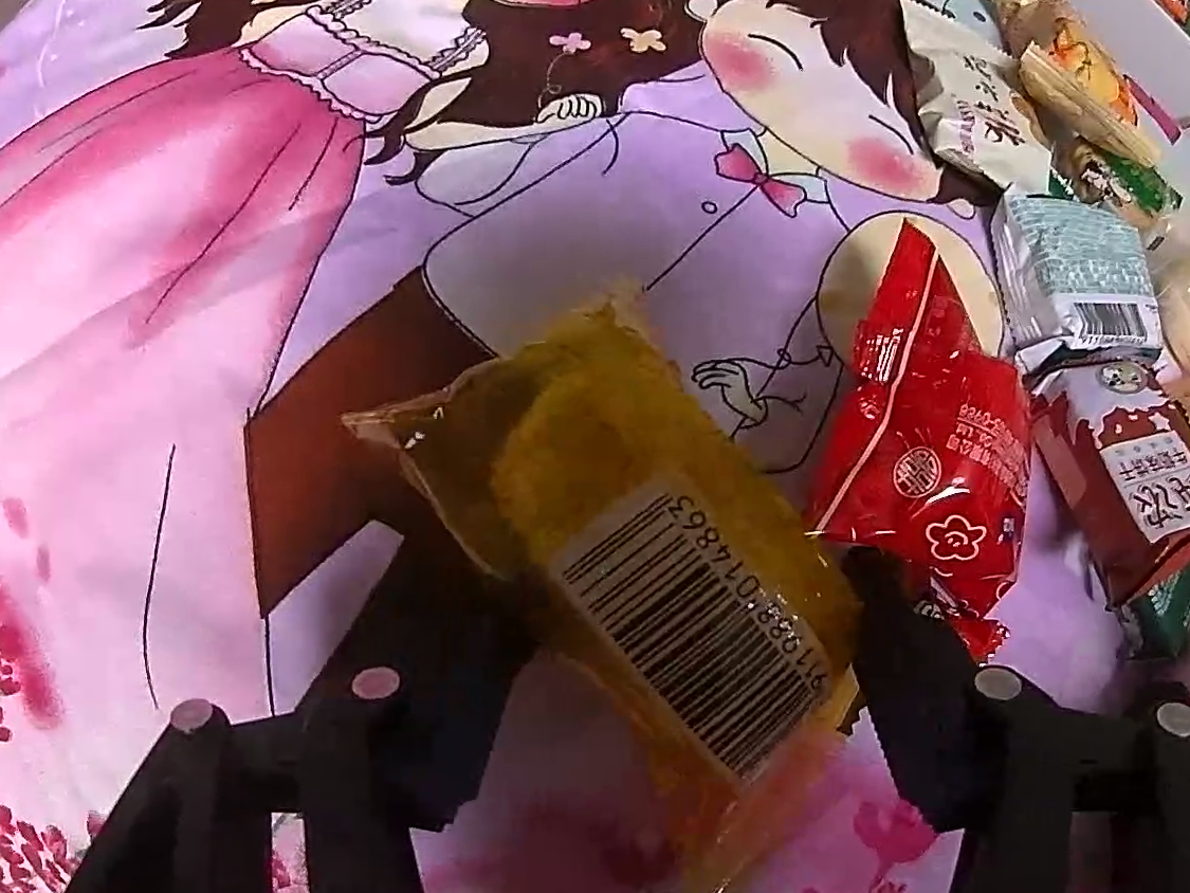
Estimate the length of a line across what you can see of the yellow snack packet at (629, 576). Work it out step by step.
Physical size ~ 4.5 cm
Edges: (544, 643), (761, 474)
Size in the image = sqrt((761 - 544)**2 + (643 - 474)**2) = 275 px
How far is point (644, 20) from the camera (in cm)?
17.8
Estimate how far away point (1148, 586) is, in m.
0.125
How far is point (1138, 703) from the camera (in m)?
0.161
